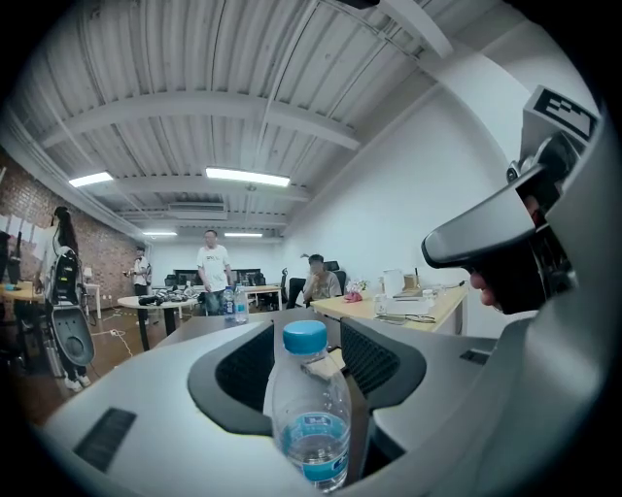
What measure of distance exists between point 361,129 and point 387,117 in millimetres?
490

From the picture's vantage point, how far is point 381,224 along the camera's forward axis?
1809 mm

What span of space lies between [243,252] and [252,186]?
313.4 centimetres

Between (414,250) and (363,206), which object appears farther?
(363,206)

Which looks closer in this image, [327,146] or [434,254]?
[434,254]

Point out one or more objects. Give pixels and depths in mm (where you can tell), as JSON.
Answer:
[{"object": "brick wall", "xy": [24, 198]}, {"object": "seated person", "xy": [318, 281], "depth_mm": 2050}, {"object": "ribbed ceiling", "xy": [194, 79]}, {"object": "white shirt", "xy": [212, 263], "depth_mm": 2077}]

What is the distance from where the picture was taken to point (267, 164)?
2.55m

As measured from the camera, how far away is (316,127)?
60.97 inches

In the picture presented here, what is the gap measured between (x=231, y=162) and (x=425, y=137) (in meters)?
2.94

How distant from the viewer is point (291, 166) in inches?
106.29

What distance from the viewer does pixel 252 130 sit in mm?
1744

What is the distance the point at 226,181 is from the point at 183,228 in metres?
2.94

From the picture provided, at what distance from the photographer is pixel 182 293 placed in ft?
4.84

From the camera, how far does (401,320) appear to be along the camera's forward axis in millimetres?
540

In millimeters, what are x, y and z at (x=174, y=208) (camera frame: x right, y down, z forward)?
(-3314, -926, 2817)

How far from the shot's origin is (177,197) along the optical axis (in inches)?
112.49

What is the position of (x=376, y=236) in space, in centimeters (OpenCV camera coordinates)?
(93.0, -12.5, 188.8)

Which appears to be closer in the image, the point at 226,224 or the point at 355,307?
the point at 355,307
